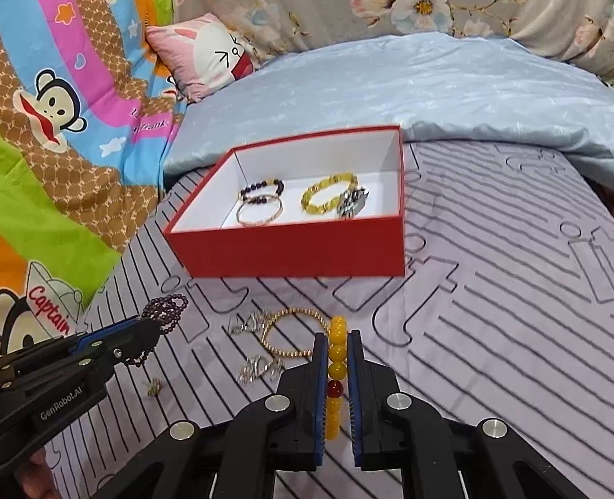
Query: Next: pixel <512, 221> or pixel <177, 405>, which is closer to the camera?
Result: pixel <177, 405>
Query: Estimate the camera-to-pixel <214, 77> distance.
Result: 905 millimeters
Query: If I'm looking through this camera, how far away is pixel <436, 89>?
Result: 507 millimeters
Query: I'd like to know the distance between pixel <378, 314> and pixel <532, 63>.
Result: 1014 millimeters
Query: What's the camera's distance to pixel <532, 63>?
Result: 652 millimeters
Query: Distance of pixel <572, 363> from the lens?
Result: 151 millimeters
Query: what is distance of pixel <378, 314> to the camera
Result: 239 millimeters
